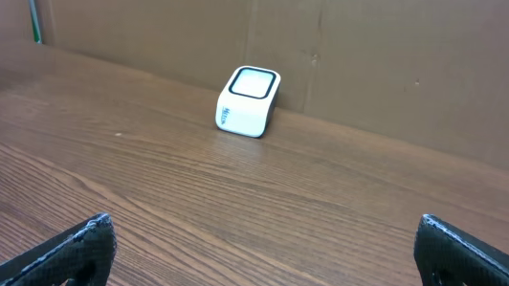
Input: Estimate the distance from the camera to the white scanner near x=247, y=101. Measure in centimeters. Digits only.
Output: 52.3
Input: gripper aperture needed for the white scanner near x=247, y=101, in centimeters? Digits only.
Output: 9.5
